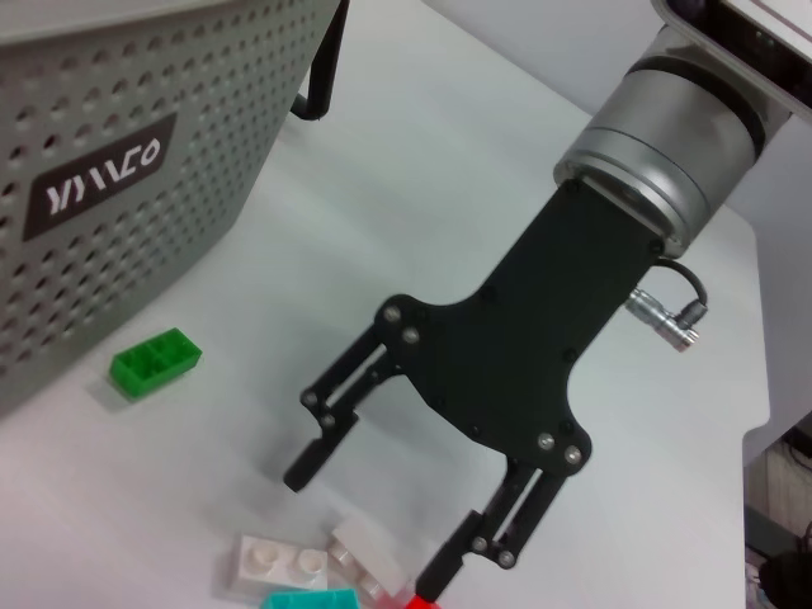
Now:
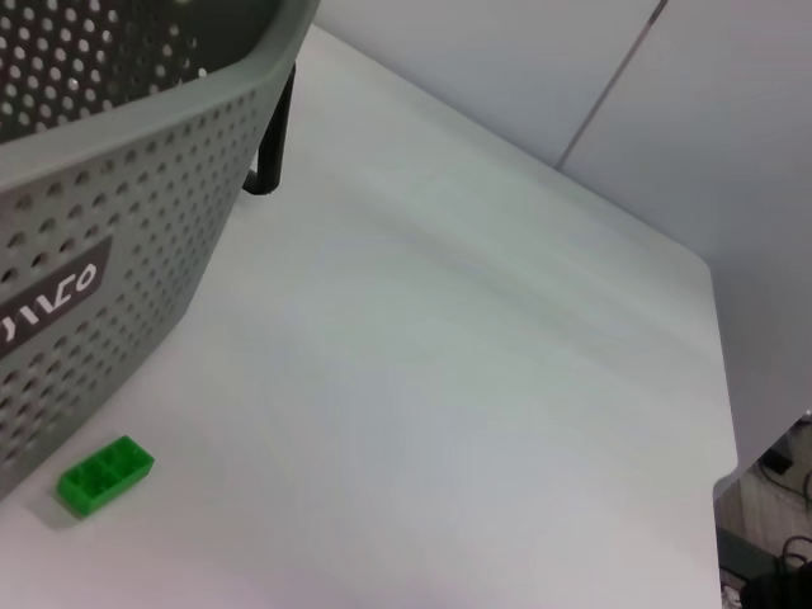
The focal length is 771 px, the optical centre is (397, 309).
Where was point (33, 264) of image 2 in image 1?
[105, 125]
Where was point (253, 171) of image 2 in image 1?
[302, 96]
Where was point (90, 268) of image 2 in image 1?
[155, 143]
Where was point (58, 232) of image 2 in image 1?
[130, 96]
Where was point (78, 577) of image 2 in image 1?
[127, 451]
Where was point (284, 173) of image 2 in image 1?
[334, 104]
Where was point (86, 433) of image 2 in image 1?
[138, 324]
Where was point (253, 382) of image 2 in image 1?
[296, 295]
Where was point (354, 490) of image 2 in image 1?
[389, 402]
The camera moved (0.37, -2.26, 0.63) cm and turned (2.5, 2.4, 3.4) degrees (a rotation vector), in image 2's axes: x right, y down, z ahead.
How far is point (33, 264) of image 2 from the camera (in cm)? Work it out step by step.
Match in image 1: (105, 125)
Lens distortion: small
With the camera's turn undone = (105, 125) rotated by (-2.5, -2.4, -3.4) degrees = (61, 176)
Shift in y = 176 − 264 = -88 px
Pixels from centre = 176 − 309 = -133 px
Depth = (focal length × move down − pixels from centre × move ahead) ÷ shift = (771 × (-2.26) − (-133) × 0.63) ÷ (-88) = (-1742.46 − (-83.79)) ÷ (-88) = -1658.67 ÷ (-88) = 18.8 cm
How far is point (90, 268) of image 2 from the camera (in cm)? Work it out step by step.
Match in image 1: (155, 143)
Lens distortion: small
With the camera's turn undone = (155, 143) rotated by (-2.5, -2.4, -3.4) degrees = (113, 191)
Shift in y = 191 − 268 = -77 px
Pixels from centre = 191 − 309 = -118 px
Depth = (focal length × move down − pixels from centre × move ahead) ÷ shift = (771 × (-2.26) − (-118) × 0.63) ÷ (-77) = (-1742.46 − (-74.34)) ÷ (-77) = -1668.12 ÷ (-77) = 21.7 cm
